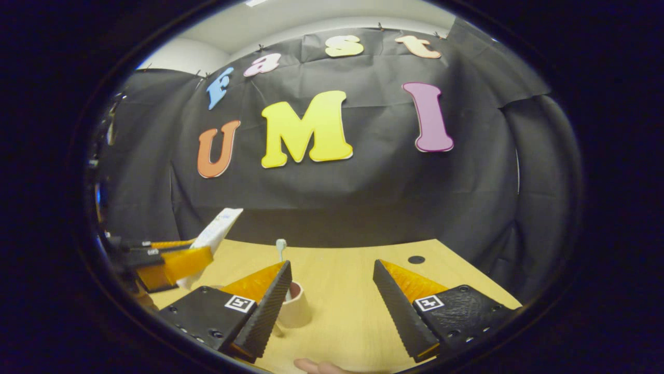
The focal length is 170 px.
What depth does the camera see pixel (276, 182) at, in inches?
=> 22.3
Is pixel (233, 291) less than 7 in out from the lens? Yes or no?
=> yes
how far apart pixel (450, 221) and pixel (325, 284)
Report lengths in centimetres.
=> 49.8
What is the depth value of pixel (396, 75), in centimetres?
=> 46.6
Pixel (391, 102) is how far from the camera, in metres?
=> 0.469
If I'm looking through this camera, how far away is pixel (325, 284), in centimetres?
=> 35.7
